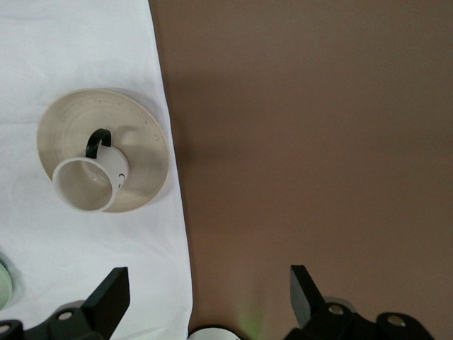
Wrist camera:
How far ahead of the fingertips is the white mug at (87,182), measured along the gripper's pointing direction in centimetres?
34.5 centimetres forward.
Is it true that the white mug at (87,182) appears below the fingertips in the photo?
No.
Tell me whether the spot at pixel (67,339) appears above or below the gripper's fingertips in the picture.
In the picture, the spot at pixel (67,339) is below the gripper's fingertips.
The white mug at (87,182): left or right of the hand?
Pretty sure it's left.
